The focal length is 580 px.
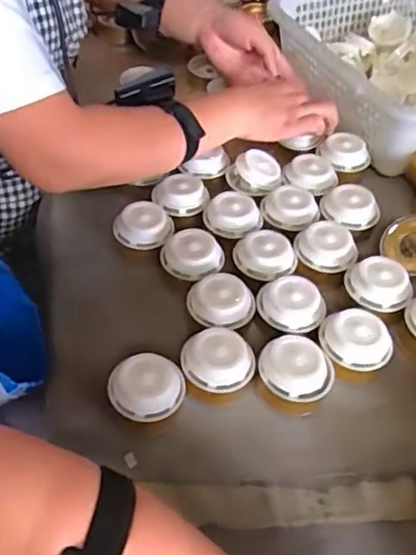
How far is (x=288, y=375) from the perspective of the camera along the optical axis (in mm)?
523

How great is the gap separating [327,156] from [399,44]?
0.273 meters

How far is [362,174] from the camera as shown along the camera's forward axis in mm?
785

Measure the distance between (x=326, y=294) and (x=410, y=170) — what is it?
9.50 inches

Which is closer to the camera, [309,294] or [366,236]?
[309,294]

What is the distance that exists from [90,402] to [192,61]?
609 mm

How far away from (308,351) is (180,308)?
142 millimetres

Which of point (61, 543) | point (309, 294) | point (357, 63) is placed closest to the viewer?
point (61, 543)

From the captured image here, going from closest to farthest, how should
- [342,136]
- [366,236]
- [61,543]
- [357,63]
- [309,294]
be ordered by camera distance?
[61,543] < [309,294] < [366,236] < [342,136] < [357,63]

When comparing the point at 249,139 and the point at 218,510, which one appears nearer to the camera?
the point at 218,510

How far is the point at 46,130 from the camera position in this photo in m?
0.533

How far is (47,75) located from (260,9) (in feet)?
2.264

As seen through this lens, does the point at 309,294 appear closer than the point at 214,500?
No

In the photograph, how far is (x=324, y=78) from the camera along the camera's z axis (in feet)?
2.707

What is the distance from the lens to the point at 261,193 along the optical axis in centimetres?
71.5

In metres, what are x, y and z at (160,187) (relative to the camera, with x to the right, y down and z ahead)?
(-0.059, -0.109, 0.696)

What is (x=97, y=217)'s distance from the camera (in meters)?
0.678

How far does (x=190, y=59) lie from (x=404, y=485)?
0.691 meters

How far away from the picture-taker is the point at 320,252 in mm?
640

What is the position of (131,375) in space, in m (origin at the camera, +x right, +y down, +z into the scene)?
(-0.069, 0.087, 0.508)

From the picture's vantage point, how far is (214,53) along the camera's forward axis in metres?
0.807

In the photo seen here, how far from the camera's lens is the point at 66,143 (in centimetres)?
54.7

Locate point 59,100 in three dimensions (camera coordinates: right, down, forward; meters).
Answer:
(-0.139, -0.166, 0.534)
